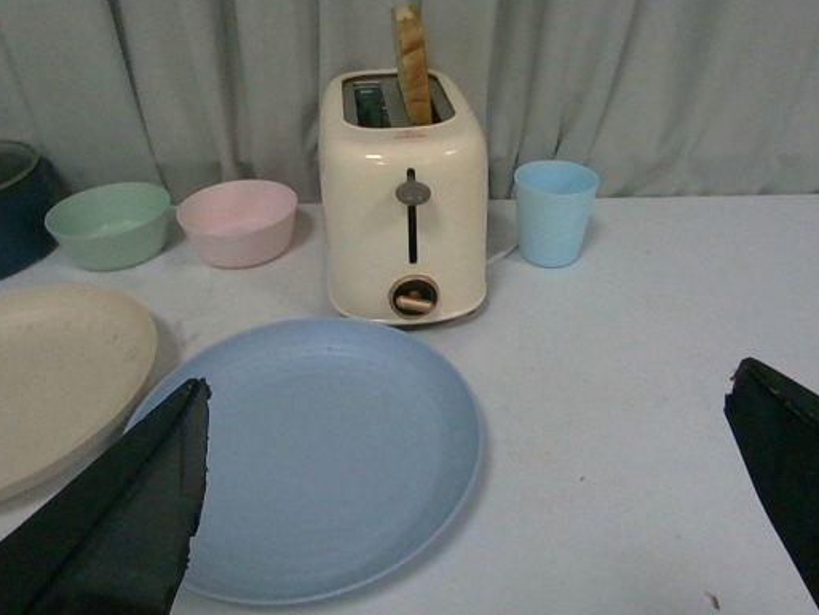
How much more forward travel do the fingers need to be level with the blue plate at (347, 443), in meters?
Close to 0.221 meters.
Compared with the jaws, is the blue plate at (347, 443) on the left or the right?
Confirmed: left.
